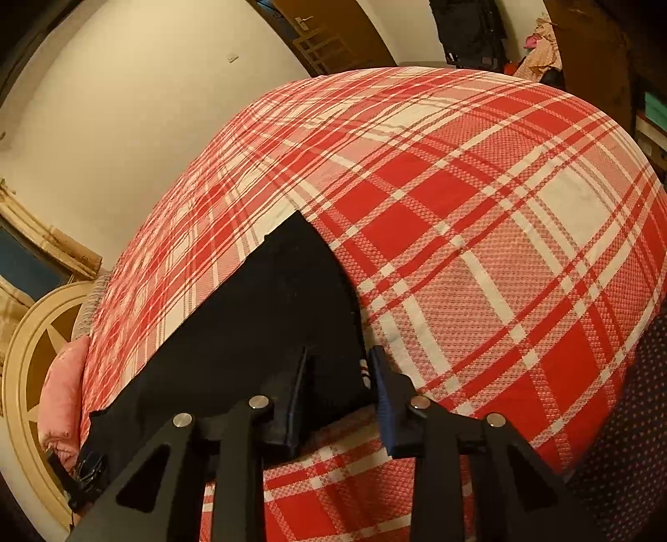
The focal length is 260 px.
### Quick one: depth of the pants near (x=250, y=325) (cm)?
~16.7 centimetres

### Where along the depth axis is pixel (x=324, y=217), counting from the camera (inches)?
~7.5 inches

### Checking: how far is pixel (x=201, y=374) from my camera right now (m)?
~0.173 metres

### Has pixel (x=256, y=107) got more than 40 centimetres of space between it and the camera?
yes

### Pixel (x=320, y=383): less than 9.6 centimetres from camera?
no

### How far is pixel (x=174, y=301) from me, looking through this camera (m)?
~0.285 metres

